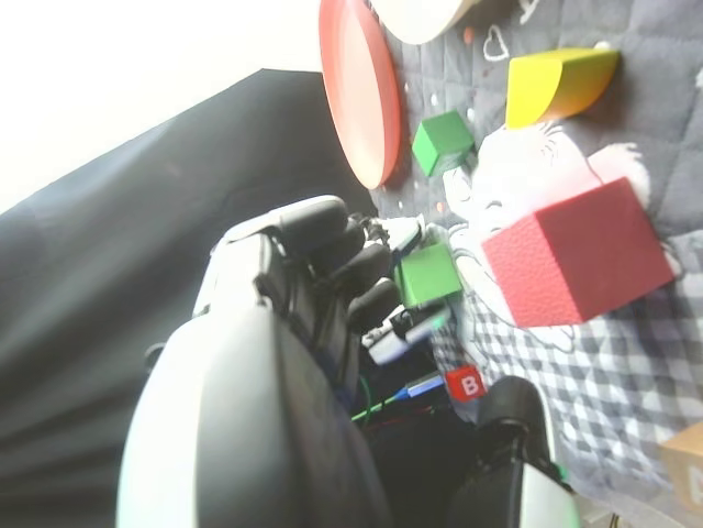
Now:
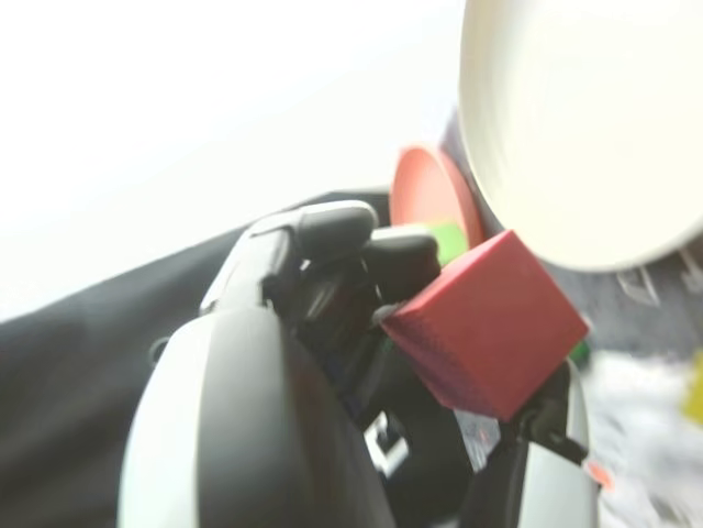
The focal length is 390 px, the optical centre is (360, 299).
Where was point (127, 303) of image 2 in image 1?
[38, 229]
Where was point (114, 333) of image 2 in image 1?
[30, 261]
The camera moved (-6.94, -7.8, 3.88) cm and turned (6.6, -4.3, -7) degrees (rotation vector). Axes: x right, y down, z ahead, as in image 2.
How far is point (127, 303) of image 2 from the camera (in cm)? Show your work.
Match in image 1: (38, 229)
Lens distortion: too large to triangulate
Depth ≈ 42.3 cm
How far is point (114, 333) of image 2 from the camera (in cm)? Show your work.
Match in image 1: (30, 261)
Lens distortion: too large to triangulate
Depth ≈ 42.4 cm
